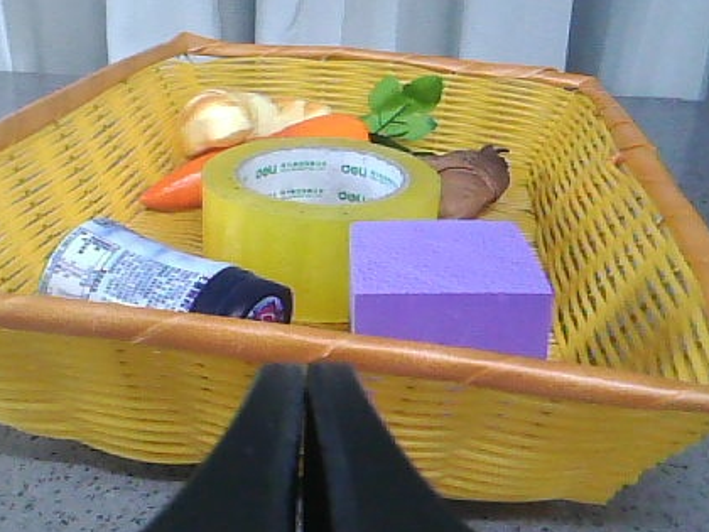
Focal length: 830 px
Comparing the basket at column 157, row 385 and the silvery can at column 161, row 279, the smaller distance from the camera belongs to the basket.
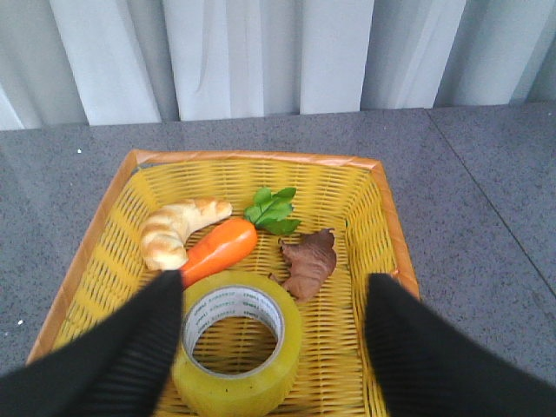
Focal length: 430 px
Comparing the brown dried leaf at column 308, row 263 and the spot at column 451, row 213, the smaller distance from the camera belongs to the brown dried leaf at column 308, row 263.
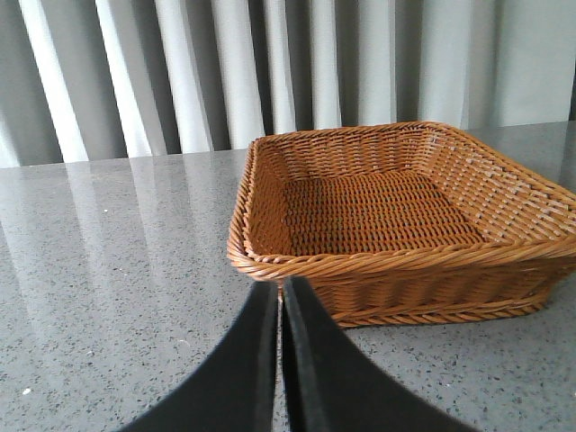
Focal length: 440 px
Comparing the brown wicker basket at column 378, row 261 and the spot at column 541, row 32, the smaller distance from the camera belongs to the brown wicker basket at column 378, row 261.
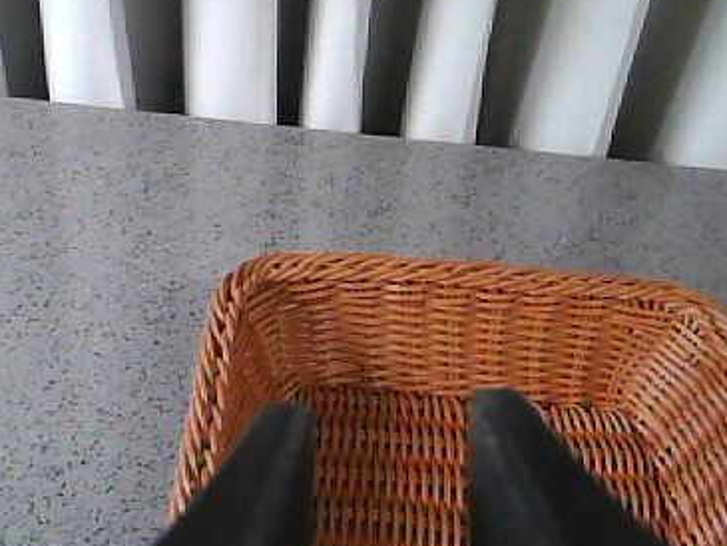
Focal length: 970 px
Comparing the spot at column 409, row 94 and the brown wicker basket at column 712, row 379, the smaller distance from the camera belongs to the brown wicker basket at column 712, row 379.
